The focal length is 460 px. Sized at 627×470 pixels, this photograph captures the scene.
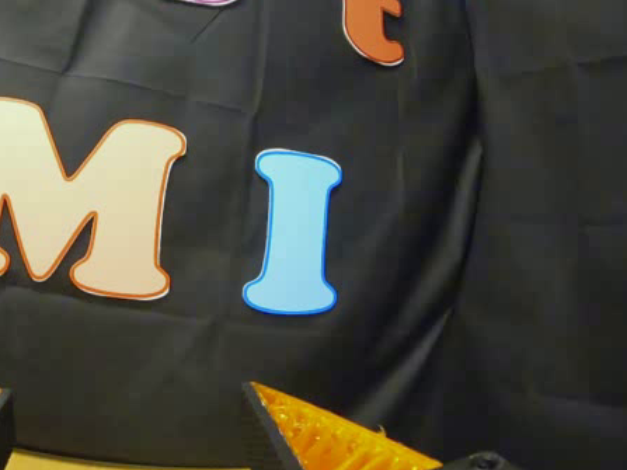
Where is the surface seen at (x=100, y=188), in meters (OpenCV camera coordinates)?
(-0.311, -0.076, 0.604)

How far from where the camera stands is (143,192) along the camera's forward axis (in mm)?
641

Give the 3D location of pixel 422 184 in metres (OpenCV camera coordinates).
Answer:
(0.241, -0.112, 0.951)

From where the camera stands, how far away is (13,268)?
0.528 meters

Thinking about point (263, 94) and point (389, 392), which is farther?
point (389, 392)

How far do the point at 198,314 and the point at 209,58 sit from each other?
497 millimetres

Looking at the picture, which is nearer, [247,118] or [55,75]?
[55,75]

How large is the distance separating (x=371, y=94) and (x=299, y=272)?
443mm

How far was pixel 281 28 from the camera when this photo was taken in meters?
0.810

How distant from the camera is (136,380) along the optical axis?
619 millimetres

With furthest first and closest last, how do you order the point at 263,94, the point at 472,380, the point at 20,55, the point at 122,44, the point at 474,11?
the point at 474,11 > the point at 472,380 > the point at 263,94 > the point at 122,44 > the point at 20,55

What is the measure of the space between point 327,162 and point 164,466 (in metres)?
0.670

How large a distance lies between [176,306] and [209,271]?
0.081 meters

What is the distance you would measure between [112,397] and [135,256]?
10.04 inches

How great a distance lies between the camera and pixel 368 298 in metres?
0.855

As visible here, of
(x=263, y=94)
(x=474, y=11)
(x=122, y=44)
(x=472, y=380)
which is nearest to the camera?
(x=122, y=44)

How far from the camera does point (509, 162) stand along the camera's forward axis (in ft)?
3.323

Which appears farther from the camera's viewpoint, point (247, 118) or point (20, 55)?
point (247, 118)

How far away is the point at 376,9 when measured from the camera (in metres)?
0.958

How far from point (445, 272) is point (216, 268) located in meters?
0.548

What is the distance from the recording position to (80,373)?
1.887ft

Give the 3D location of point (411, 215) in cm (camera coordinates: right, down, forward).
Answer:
(20.7, -4.0, 92.5)

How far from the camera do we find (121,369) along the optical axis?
23.89 inches
